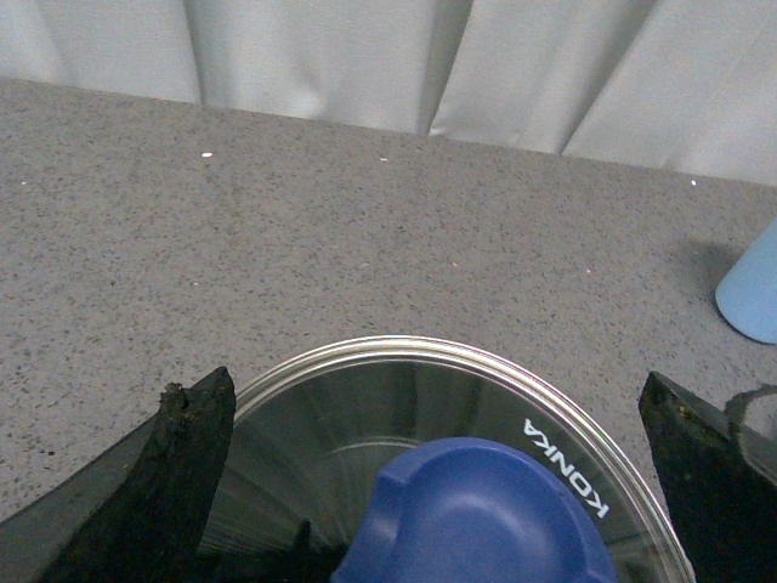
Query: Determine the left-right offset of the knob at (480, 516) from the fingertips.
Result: 10 mm right
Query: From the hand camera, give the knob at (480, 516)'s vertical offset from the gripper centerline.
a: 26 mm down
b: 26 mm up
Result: a
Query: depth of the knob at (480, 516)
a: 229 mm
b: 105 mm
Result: b
